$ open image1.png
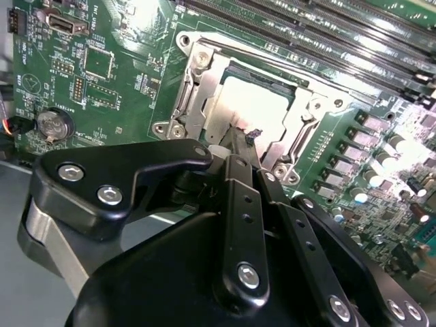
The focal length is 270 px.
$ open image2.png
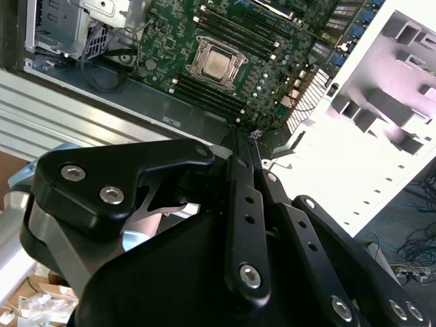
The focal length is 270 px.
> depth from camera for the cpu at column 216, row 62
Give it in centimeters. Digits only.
49.9
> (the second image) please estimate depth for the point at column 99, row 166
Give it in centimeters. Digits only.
8.0
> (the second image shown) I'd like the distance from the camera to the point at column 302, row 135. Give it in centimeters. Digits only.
42.8
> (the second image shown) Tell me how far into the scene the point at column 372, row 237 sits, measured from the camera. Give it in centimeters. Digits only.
189.6
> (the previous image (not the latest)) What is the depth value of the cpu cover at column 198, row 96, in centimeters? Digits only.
15.5
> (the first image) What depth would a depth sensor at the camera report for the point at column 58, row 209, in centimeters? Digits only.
6.8
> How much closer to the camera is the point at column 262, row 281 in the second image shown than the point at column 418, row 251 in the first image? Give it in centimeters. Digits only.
13.3
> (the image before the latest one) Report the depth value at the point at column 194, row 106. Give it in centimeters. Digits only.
15.8
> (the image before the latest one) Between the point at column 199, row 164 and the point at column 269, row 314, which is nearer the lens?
point at column 269, row 314
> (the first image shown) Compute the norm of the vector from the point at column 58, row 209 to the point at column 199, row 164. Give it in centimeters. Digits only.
5.2
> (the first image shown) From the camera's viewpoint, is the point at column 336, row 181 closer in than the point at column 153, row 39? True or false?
false
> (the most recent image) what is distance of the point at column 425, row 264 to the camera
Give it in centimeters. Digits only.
200.9
